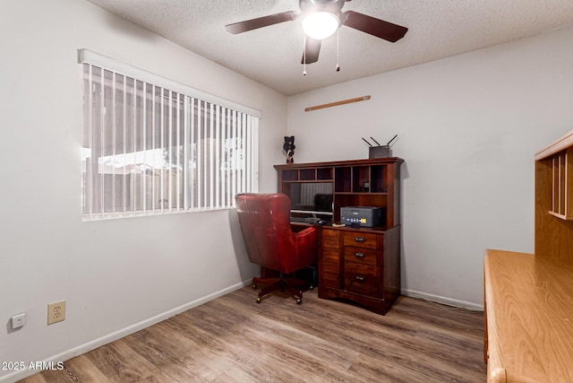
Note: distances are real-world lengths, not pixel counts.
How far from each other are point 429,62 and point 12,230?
12.0ft

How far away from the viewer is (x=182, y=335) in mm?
2182

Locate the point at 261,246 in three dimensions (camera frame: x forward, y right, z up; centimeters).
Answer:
(273, -24, -54)

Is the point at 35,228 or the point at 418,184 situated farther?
the point at 418,184

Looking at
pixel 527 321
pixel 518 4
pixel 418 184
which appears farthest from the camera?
pixel 418 184

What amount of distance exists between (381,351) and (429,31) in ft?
8.25

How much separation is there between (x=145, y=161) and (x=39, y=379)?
154 centimetres

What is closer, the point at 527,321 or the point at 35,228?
the point at 527,321

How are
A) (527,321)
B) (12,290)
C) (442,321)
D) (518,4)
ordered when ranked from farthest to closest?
(442,321) → (518,4) → (12,290) → (527,321)

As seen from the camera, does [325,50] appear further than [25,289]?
Yes

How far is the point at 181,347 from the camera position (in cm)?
201

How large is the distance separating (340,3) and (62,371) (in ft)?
9.16

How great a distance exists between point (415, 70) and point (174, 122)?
8.21 ft

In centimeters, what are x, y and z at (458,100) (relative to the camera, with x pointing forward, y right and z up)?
(271, 167, 89)

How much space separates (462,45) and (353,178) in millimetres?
1571

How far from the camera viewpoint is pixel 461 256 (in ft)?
8.87

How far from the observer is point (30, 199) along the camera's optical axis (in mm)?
1705

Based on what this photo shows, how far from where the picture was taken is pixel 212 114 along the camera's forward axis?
9.45 feet

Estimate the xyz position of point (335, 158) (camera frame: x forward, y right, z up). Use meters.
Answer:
(3.49, 0.61, 0.42)

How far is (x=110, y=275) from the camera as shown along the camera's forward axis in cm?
207

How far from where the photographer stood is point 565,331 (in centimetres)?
82

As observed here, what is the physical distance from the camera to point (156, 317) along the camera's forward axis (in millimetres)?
2369

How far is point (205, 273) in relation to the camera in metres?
2.79
